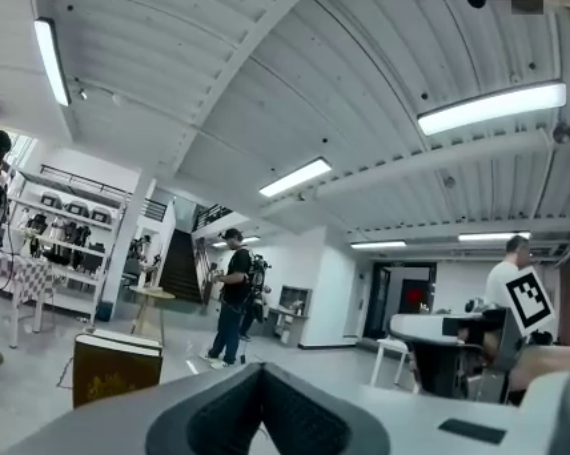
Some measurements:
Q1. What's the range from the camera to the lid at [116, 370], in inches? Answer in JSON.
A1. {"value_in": 8.1}

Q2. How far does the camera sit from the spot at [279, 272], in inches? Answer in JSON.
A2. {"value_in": 195.3}

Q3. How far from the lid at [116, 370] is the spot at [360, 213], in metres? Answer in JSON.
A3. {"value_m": 4.094}

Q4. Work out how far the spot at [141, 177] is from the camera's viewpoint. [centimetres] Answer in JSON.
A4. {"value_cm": 297.3}

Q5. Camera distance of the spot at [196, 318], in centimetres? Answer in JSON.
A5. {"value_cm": 325.6}

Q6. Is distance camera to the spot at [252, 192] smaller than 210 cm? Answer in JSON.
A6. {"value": false}

